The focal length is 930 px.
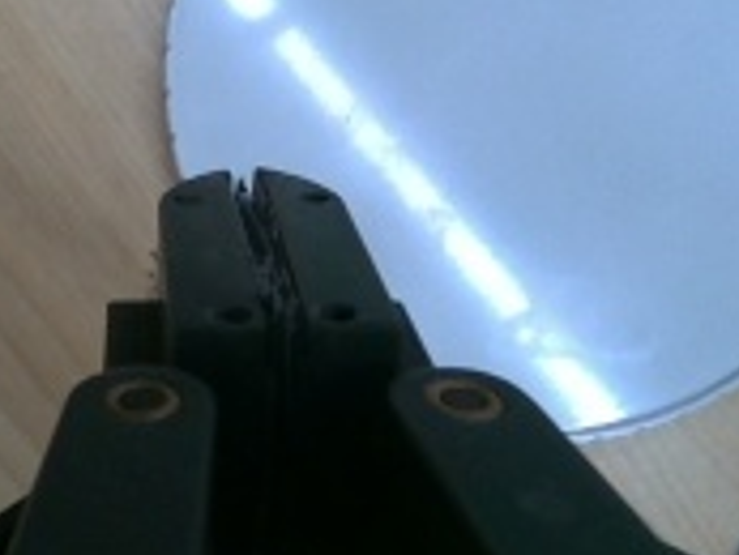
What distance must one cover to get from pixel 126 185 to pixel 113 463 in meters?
0.158

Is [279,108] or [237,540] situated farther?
[279,108]

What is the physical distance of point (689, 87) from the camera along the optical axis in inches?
9.07

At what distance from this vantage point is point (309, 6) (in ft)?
0.682

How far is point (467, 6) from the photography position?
217mm

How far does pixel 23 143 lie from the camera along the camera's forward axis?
0.679ft

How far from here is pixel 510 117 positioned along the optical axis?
222mm

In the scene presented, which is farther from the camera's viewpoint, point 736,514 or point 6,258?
point 736,514

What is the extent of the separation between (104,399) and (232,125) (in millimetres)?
141

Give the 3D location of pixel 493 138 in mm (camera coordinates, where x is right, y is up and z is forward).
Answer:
(27, 32, 221)

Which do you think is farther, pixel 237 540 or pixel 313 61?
pixel 313 61

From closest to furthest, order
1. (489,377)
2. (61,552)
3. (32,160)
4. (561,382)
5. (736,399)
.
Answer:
(61,552) < (489,377) < (32,160) < (561,382) < (736,399)

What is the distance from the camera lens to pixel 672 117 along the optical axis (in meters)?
0.230

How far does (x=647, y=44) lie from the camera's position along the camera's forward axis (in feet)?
0.746

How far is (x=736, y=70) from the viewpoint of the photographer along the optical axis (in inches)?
9.14

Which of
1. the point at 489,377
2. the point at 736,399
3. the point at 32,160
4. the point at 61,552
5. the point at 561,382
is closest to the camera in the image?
the point at 61,552

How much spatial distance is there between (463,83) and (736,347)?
8.8cm

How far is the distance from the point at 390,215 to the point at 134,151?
6.1cm

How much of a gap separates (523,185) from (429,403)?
0.154 metres

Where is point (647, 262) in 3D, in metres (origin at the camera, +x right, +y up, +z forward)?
(0.062, 0.004, 0.232)

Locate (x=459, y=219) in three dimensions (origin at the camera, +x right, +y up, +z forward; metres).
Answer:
(0.019, 0.013, 0.221)

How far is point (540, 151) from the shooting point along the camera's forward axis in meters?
0.224
